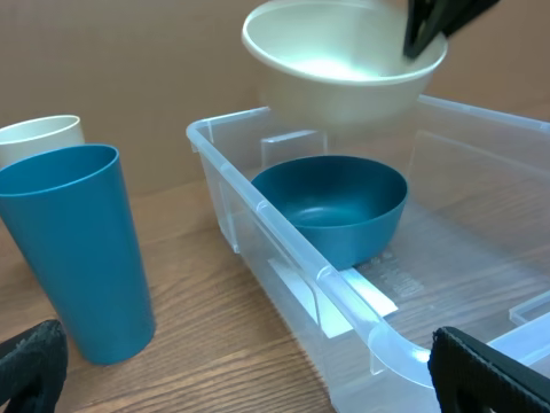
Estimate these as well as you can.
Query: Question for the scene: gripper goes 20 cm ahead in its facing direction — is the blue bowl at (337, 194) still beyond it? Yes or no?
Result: yes
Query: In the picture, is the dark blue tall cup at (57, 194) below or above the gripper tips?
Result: above
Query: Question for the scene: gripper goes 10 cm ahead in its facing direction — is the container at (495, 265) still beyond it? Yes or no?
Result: yes
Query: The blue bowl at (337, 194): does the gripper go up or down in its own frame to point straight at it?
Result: down
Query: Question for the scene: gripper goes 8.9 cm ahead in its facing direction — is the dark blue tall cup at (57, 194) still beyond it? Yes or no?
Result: yes
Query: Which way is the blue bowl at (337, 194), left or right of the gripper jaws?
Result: right
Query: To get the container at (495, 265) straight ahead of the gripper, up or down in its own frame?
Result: down
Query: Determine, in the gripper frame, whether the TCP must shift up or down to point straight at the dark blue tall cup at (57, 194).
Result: down
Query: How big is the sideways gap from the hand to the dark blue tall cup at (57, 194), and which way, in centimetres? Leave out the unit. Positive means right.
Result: -11.9
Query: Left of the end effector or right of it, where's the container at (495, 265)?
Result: right
